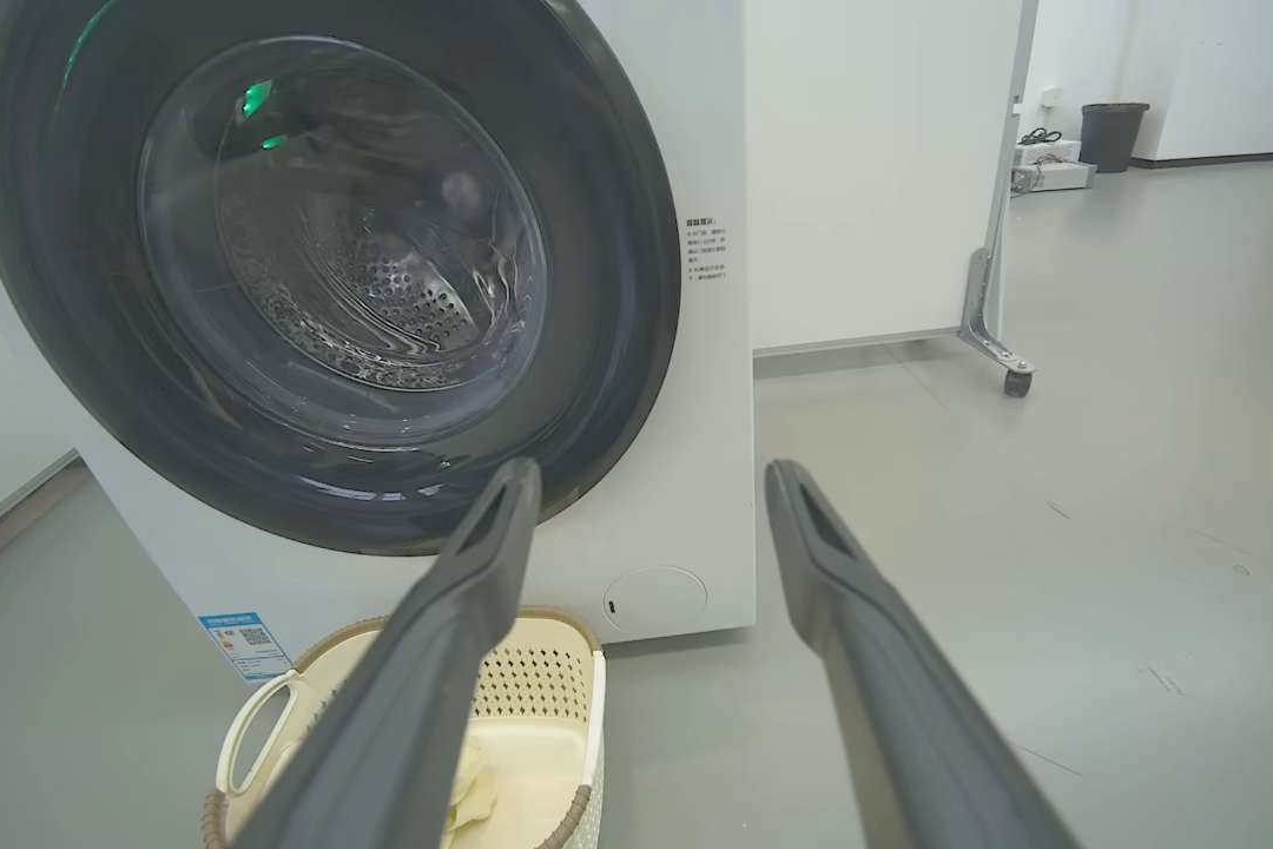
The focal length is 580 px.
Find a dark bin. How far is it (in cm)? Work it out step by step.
Location: (1113, 136)
Edges: (1110, 172), (1115, 104)
Size in the image = sqrt((1115 - 1110)**2 + (172 - 104)**2) = 68 px
True size ~ 27.4 cm
Distance = focal length * true size / size in the image = 580 * 27.4 / 68 = 233.7 cm
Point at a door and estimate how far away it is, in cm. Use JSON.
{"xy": [53, 295], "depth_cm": 39.3}
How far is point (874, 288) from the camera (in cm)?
108.8
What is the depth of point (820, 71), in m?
0.884
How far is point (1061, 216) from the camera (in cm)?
200.5
